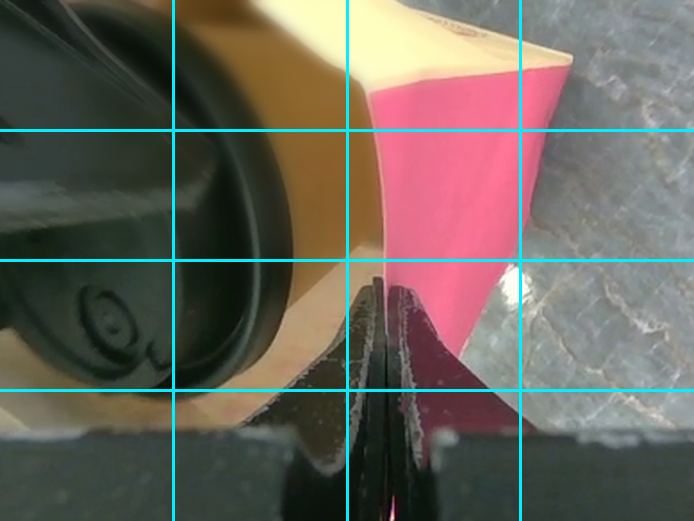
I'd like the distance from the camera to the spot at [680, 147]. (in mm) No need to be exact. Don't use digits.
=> Three hundred sixty-eight millimetres.
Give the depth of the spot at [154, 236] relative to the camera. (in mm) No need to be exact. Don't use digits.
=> One hundred twenty-eight millimetres.
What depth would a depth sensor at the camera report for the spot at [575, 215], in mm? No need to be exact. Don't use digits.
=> Three hundred eighty-three millimetres.
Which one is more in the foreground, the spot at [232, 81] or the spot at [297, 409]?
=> The spot at [297, 409].
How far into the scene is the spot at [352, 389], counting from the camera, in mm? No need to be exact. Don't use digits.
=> Ninety-one millimetres.
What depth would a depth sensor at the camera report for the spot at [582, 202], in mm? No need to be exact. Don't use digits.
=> Three hundred eighty-two millimetres.
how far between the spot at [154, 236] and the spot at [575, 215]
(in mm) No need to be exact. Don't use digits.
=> Three hundred four millimetres.
